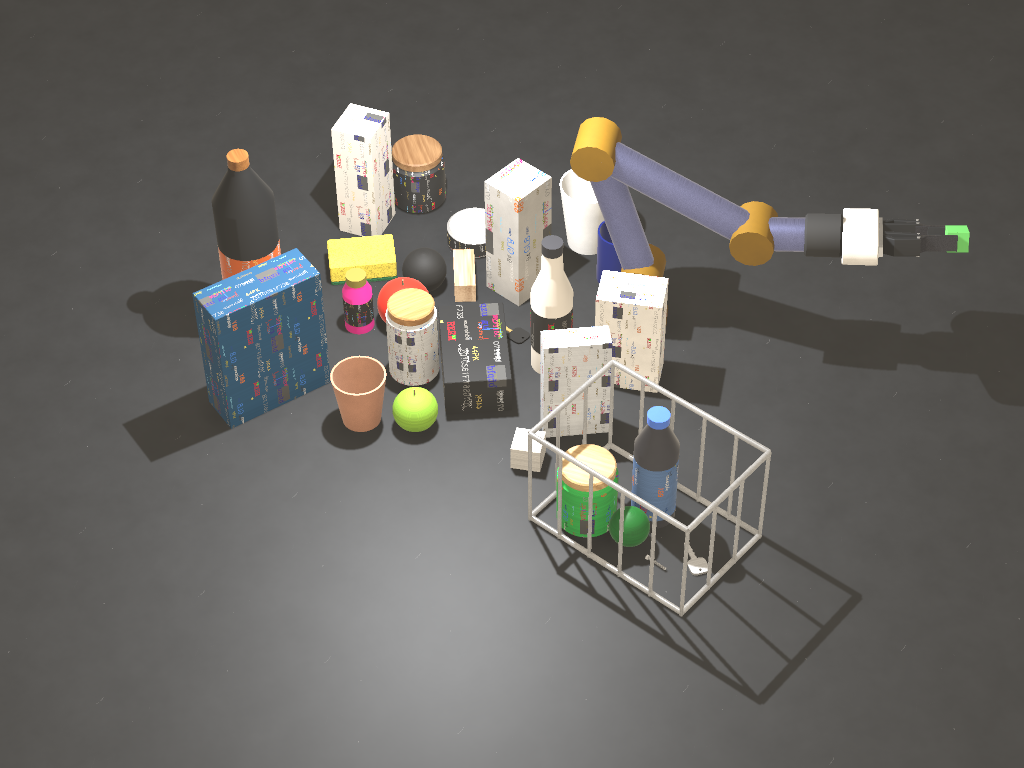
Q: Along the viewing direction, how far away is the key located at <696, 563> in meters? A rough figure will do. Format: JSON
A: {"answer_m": 2.8}
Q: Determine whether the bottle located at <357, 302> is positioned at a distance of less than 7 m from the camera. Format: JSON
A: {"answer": true}
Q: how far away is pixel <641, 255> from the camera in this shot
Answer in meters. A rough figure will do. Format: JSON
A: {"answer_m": 3.0}
